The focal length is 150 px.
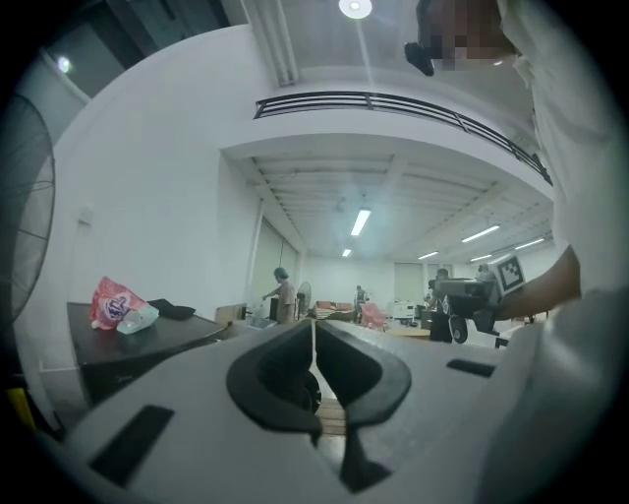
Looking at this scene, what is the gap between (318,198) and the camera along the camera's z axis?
8.992 feet

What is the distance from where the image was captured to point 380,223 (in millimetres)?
3505

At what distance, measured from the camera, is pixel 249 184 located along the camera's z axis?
2011 millimetres

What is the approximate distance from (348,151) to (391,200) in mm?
1590

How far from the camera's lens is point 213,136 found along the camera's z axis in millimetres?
1156

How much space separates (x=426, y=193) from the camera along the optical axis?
2.11 meters

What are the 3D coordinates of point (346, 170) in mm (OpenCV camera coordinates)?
(479, -1139, 1953)

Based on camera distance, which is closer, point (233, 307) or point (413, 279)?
point (233, 307)

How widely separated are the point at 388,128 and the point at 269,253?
3145 mm

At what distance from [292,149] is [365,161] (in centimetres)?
98.2

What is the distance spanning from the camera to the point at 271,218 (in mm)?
3067

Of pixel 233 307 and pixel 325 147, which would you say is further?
pixel 233 307

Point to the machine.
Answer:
(148, 340)

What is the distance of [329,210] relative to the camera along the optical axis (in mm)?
3161

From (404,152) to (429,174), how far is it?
3.028 ft

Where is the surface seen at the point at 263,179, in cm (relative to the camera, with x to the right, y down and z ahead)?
(-80.1, -114.9, 222.0)

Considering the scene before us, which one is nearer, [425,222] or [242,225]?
[242,225]

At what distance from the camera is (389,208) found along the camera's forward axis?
9.075 ft
